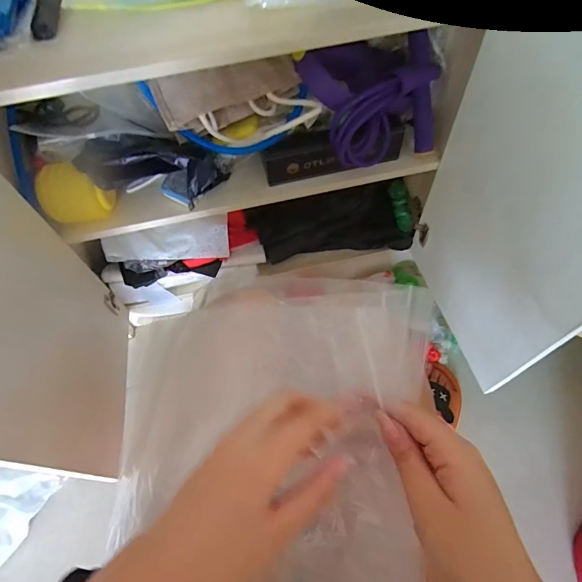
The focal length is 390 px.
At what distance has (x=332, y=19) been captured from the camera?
0.477 m

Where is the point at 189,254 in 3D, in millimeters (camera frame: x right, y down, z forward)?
(-205, -74, 789)

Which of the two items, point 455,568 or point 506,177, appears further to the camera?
point 506,177

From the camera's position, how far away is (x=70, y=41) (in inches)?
19.95

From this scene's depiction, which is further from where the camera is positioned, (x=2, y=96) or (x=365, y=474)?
(x=2, y=96)

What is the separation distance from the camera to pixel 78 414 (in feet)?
2.042

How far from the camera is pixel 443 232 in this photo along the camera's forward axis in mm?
771

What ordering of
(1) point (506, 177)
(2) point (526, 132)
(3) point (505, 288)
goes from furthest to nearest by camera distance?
(3) point (505, 288)
(1) point (506, 177)
(2) point (526, 132)

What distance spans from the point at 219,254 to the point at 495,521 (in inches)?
25.60

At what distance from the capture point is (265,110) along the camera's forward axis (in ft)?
2.096

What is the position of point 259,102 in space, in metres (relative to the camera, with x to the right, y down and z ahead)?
(-0.050, -0.305, 0.632)

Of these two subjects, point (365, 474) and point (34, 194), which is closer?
point (365, 474)

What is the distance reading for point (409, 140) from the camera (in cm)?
70.2

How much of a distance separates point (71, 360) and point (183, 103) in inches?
17.07

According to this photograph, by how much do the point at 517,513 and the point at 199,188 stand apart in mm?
892

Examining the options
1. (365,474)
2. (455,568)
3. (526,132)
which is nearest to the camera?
(455,568)

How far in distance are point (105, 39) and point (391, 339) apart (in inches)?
20.62

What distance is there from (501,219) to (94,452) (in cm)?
74.6

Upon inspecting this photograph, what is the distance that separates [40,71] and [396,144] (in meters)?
0.539

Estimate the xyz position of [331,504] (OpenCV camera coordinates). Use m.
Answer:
(0.032, 0.169, 0.309)

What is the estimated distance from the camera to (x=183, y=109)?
0.587 meters

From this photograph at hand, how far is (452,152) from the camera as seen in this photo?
0.670 metres

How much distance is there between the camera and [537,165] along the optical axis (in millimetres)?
507
